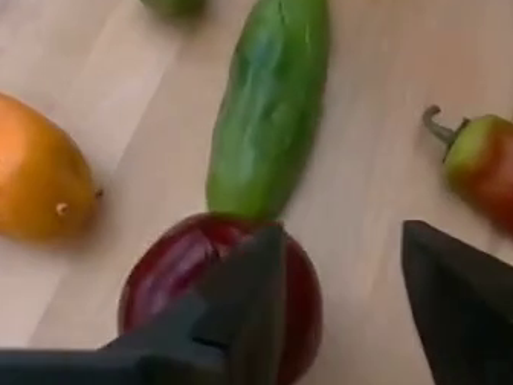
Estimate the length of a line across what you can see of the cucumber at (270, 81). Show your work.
True span: about 4.5 cm
Edge pixels: (229, 71), (320, 95)
Span in the image = sqrt((320 - 229)^2 + (95 - 71)^2) = 94 px
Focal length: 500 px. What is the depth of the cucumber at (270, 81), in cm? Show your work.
Depth = focal length * true span / span in the image = 500 * 4.5 / 94 = 23.9 cm
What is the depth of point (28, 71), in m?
0.274
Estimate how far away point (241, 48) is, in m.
0.241
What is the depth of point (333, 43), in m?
0.281
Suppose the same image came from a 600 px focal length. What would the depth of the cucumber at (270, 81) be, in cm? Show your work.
Depth = focal length * true span / span in the image = 600 * 4.5 / 94 = 28.7 cm
